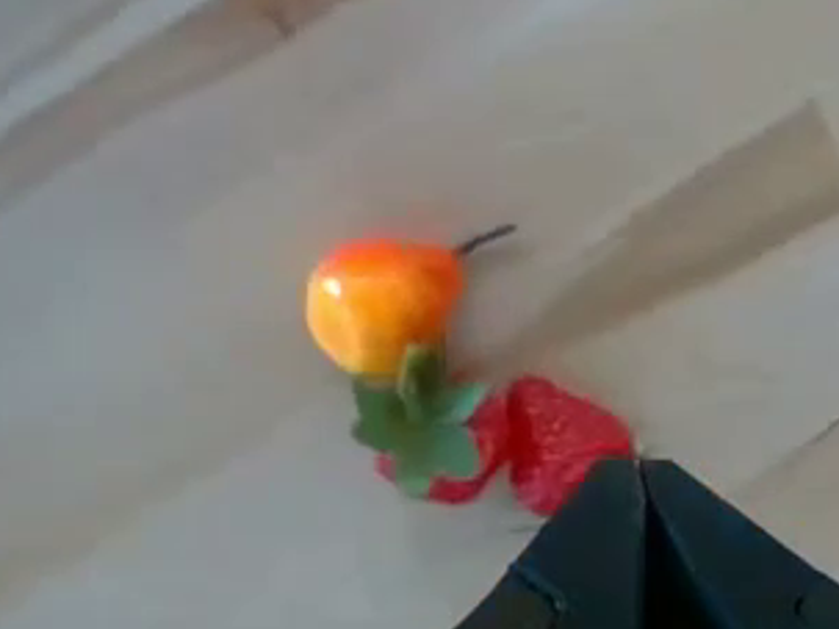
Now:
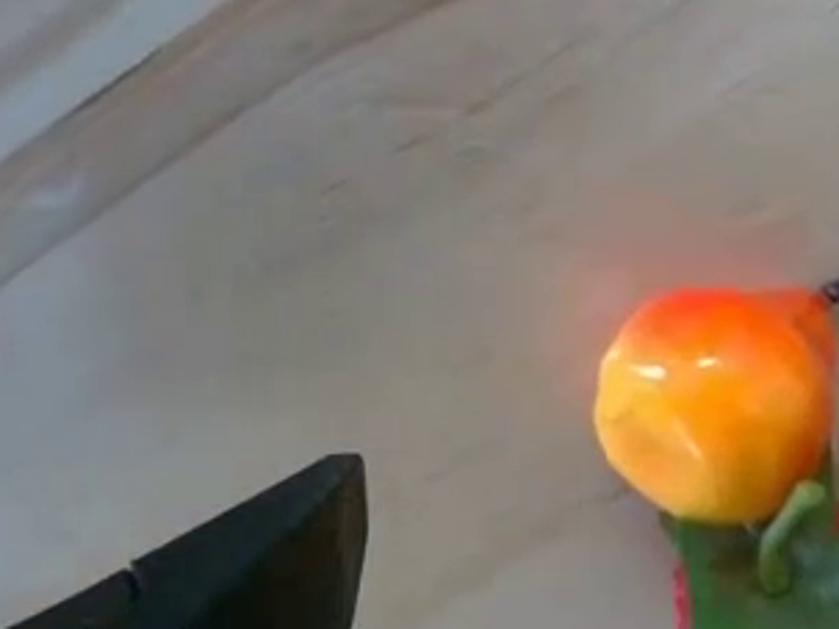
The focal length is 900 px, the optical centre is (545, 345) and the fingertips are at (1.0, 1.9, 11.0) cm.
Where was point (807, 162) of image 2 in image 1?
[439, 170]
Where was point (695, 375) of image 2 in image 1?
[354, 286]
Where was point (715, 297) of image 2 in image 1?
[376, 245]
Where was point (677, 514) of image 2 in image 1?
[353, 372]
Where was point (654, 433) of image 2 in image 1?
[333, 320]
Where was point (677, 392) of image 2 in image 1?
[344, 296]
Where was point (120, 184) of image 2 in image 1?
[21, 184]
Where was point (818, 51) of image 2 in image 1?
[442, 105]
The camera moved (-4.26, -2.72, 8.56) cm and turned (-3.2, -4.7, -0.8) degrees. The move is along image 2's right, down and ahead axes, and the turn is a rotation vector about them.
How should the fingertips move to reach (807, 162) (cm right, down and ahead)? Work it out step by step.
Same point in image 1: (439, 170)
Lens distortion: small
Without the rotation = (439, 170) rotated by (3.2, 4.7, 0.8) degrees = (515, 117)
Shift in x = 515 - 807 = -292 px
Pixels from centre = 515 - 545 = -30 px
Depth = (focal length · move right - pixels from centre · move ahead) / shift = (900 · (-4.26) - (-30) · 8.56) / (-292) = (-3834 - (-256.8)) / (-292) = -3577.2 / (-292) = 12.3 cm
Right of the camera = (x - centre x) · depth / focal length = (807 - 545) · 12.3 / 900 = 3.6 cm
Down from the camera = (y - centre y) · depth / focal length = (162 - 345) · 12.3 / 900 = -2.5 cm
Offset = (right, down, depth) - fingertips = (3.6, -2.5, 12.3) - (1.0, 1.9, 11.0) = (2.6, -4.4, 1.3) cm
Would closing now pinch that exact spot? no
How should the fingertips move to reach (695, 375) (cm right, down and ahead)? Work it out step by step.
Same point in image 1: (354, 286)
Lens distortion: small
Without the rotation = (354, 286) rotated by (3.2, 4.7, 0.8) degrees = (430, 234)
Shift in x = 430 - 695 = -265 px
Pixels from centre = 430 - 545 = -115 px
Depth = (focal length · move right - pixels from centre · move ahead) / shift = (900 · (-4.26) - (-115) · 8.56) / (-265) = (-3834 - (-984.4)) / (-265) = -2849.6 / (-265) = 10.8 cm
Right of the camera = (x - centre x) · depth / focal length = (695 - 545) · 10.8 / 900 = 1.8 cm
Down from the camera = (y - centre y) · depth / focal length = (375 - 345) · 10.8 / 900 = 0.4 cm
Offset = (right, down, depth) - fingertips = (1.8, 0.4, 10.8) - (1.0, 1.9, 11.0) = (0.8, -1.5, -0.2) cm
Would closing now pinch that exact spot? maybe
